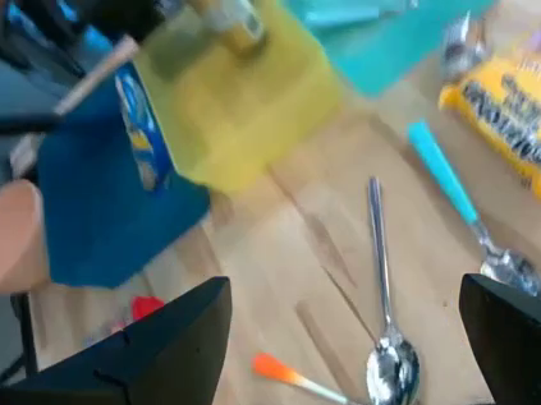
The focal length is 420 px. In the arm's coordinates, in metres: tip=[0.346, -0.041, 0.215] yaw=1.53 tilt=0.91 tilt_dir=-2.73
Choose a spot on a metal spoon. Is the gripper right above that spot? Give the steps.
Metal spoon: at (388, 321)
Going straight down, the gripper lands at: (489, 370)
Gap right in the image ≈ -0.069 m
Gap up in the image ≈ 0.040 m
Image right, in the arm's axes = (cos(yaw), sin(yaw)) = (cos(1.53), sin(1.53)) = (0.041, 0.999)
Image up, in the arm's axes = (-sin(yaw), cos(yaw)) = (-0.999, 0.041)
Move = gap right × image right + gap up × image up = -0.069 × (0.041, 0.999) + 0.040 × (-0.999, 0.041) = (-0.043, -0.067) m
Target = tip + move = (0.346, -0.041) + (-0.043, -0.067) = (0.303, -0.108) m
Length of the move = √((-0.043)² + (-0.067)²) = 0.080 m
Lined up (within 0.02 m)? 0.080 ≥ 0.02, so no
